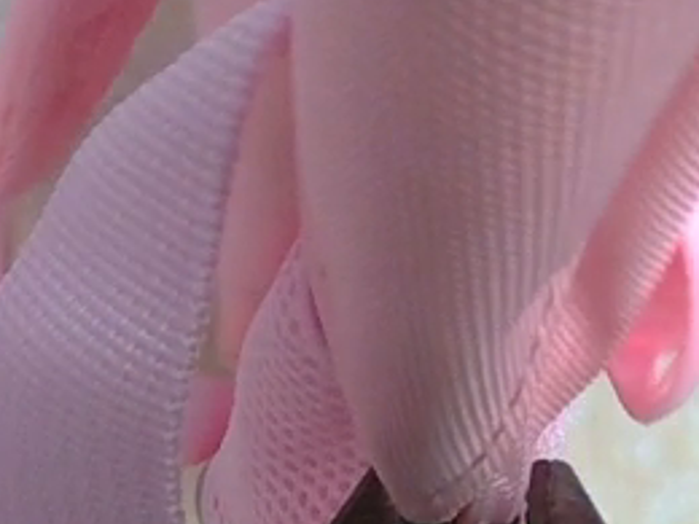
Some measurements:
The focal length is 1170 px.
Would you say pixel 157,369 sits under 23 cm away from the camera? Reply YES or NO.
YES
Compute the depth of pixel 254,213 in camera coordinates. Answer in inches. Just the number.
5.5
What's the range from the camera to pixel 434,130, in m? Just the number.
0.097
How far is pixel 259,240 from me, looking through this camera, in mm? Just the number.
142
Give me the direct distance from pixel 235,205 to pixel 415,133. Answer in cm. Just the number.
4.6
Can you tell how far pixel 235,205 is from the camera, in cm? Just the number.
14.0
